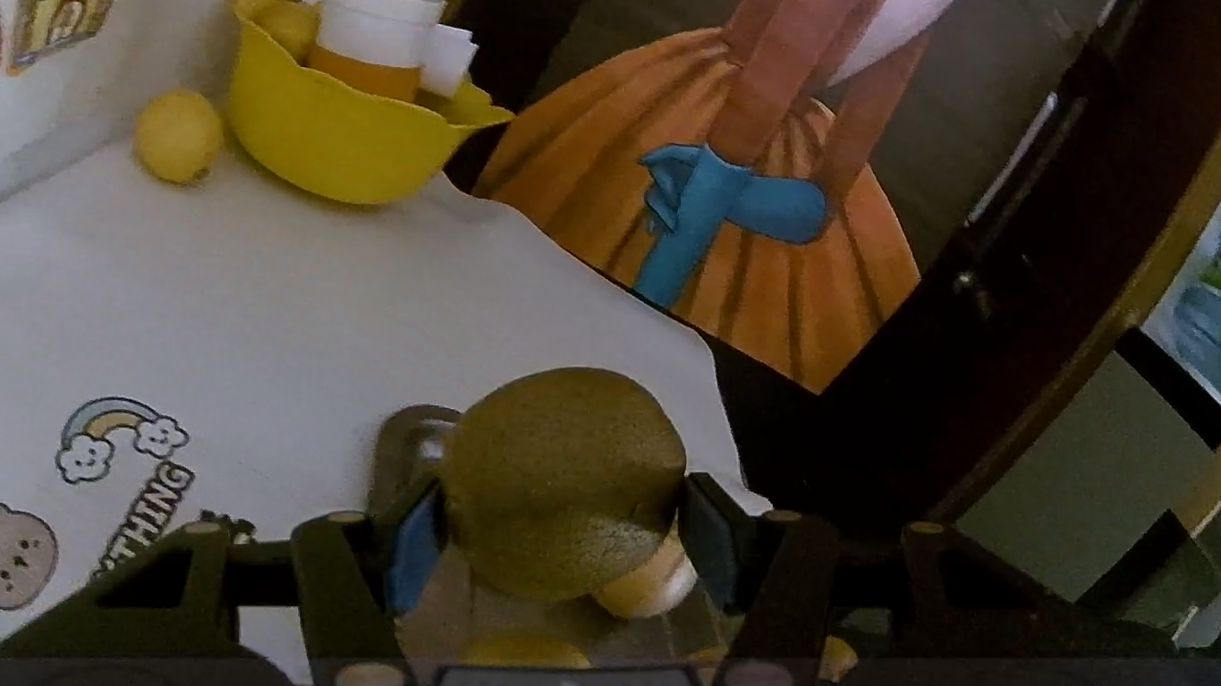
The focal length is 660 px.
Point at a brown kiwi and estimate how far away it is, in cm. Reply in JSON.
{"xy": [560, 475], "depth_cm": 12.9}
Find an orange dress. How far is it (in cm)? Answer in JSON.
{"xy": [734, 88], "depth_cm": 73.8}
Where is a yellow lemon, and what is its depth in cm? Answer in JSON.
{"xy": [505, 648], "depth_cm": 18.5}
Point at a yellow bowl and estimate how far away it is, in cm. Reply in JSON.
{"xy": [346, 144], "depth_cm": 38.0}
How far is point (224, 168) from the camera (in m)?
0.39
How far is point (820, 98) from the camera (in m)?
0.74
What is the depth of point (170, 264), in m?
0.29
